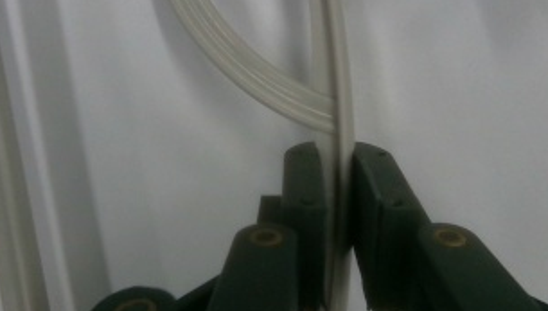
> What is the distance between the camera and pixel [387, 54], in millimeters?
126
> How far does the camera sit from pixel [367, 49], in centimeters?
12.6
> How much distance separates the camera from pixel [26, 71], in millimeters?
125
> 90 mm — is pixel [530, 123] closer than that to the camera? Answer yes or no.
No.
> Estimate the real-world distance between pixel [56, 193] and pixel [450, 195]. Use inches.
4.9
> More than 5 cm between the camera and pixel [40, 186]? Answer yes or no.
Yes.
